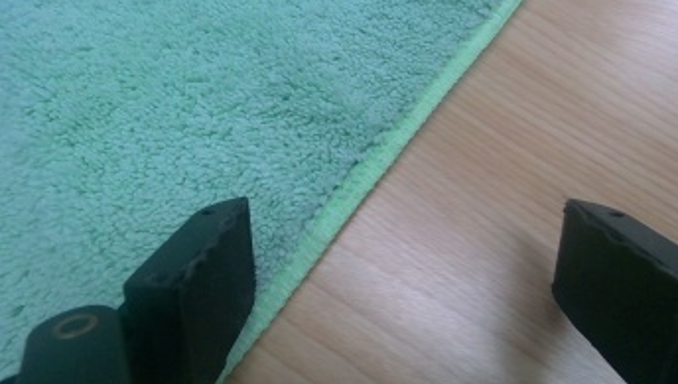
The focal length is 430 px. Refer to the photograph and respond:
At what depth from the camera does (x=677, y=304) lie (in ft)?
0.19

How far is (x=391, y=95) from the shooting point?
0.372 ft

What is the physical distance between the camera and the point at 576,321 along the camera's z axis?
0.267 ft

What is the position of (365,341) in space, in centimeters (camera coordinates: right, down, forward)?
(0.6, 3.5, 10.0)

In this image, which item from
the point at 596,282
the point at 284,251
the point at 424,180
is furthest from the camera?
the point at 424,180

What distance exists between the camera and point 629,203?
11.1cm

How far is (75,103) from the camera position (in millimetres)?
116

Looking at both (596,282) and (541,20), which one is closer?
(596,282)

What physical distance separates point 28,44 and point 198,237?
96 millimetres

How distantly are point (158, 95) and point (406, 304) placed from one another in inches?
3.31

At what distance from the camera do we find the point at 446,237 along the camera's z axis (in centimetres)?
10.9

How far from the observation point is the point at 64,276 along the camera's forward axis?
9.6 centimetres

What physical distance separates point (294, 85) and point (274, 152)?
2.2 centimetres

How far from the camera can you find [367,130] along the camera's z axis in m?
0.11

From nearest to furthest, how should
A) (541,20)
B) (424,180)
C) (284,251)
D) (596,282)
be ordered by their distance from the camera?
(596,282), (284,251), (424,180), (541,20)

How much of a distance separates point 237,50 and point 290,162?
0.04m

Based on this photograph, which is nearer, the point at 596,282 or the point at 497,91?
the point at 596,282

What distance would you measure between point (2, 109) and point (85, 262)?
0.05 m

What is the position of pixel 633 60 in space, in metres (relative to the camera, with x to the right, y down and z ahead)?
(0.095, -0.042, 0.131)

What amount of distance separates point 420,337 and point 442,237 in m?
0.03

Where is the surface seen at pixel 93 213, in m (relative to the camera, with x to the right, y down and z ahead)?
(-0.056, 0.005, 0.102)

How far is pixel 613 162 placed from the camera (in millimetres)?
117
